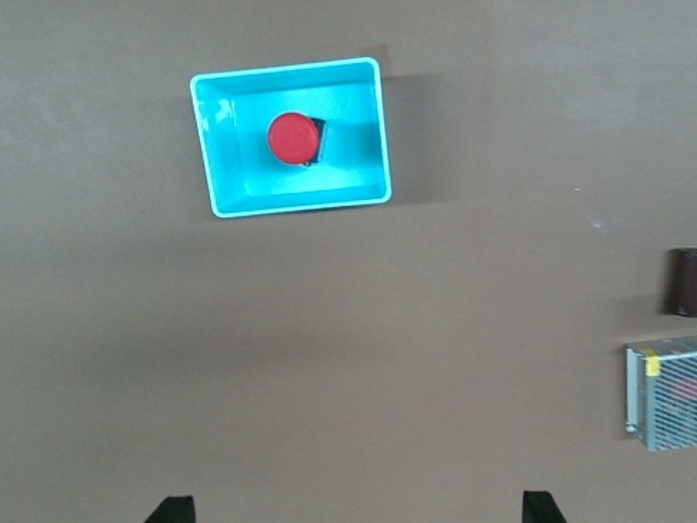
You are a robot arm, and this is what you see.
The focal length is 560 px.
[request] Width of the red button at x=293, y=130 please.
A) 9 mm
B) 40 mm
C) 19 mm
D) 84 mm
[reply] B) 40 mm
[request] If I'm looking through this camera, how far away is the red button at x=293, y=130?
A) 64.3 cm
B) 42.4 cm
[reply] B) 42.4 cm
